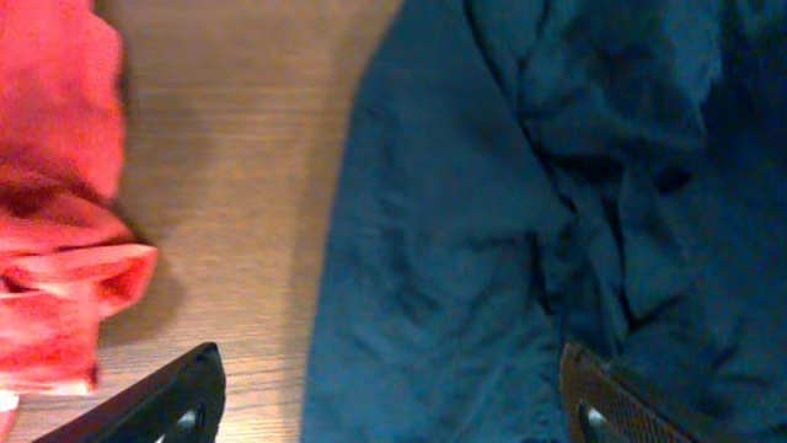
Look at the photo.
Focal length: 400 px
<question>gap between jaw tips and the cloth at (561,203), in inches?</question>
<answer>Around 7.7 inches.</answer>
